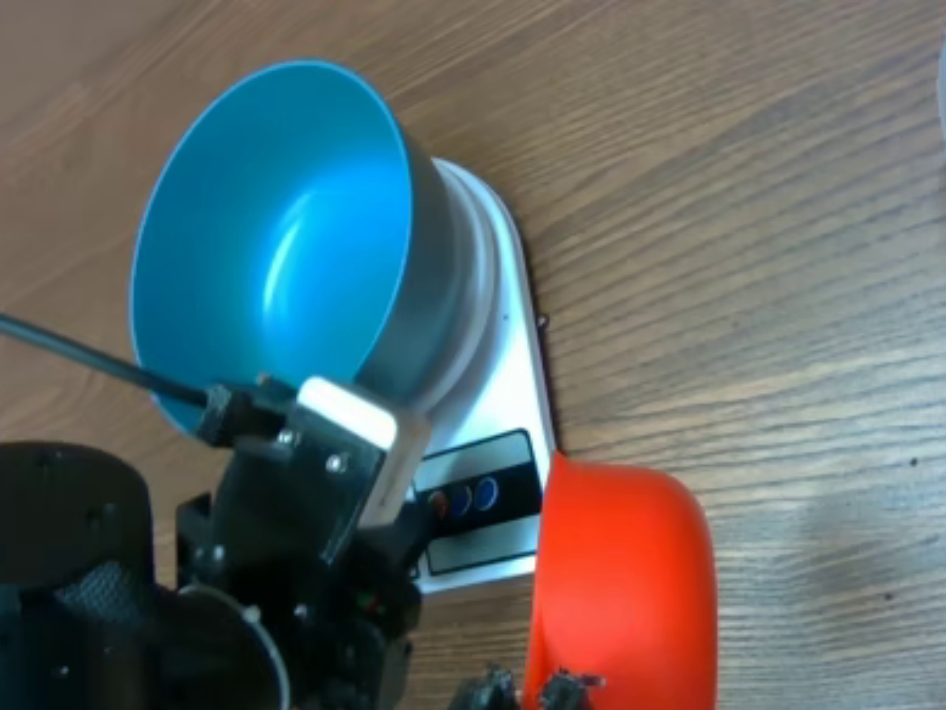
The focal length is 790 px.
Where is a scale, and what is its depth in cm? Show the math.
Pixel: (482, 475)
Endpoints: (480, 581), (492, 190)
Apparent span = √((492 - 480)² + (581 - 190)²) = 391 px
True span ≈ 18.6 cm
Depth = focal length · true span / apparent span = 790 · 18.6 / 391 = 37.6 cm
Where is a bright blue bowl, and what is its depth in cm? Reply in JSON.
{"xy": [297, 256], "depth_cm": 40.6}
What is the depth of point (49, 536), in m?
0.17
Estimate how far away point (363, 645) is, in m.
0.27
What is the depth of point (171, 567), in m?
0.49
